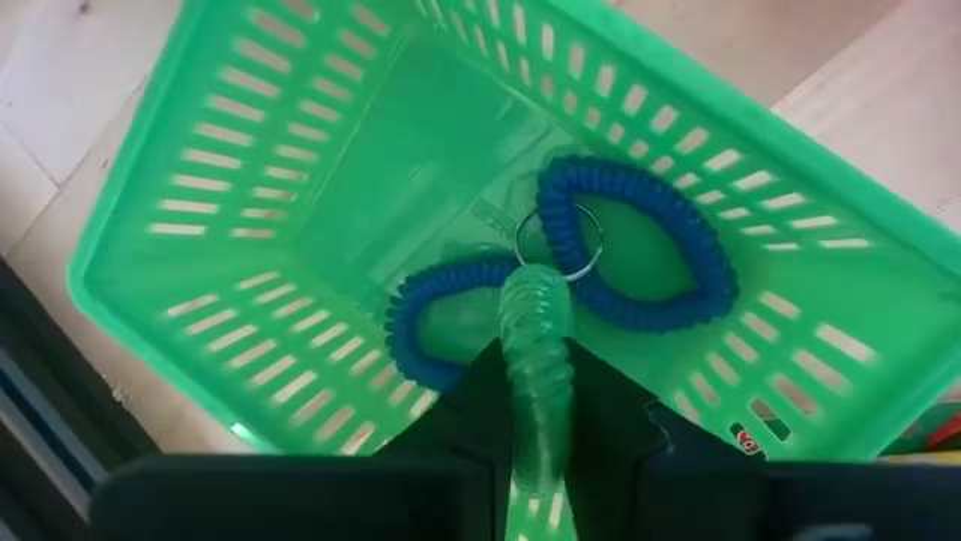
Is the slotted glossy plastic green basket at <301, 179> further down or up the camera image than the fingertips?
In the camera image, the slotted glossy plastic green basket at <301, 179> appears further up.
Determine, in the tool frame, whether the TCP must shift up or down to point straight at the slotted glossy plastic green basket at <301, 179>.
Move the gripper up.
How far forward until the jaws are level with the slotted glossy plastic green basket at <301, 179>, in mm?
Still 51mm.
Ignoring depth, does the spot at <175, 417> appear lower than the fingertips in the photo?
Yes.
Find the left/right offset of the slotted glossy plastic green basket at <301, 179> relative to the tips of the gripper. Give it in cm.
Around 6.6cm to the left.
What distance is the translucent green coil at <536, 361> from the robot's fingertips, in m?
That's about 0.022m.
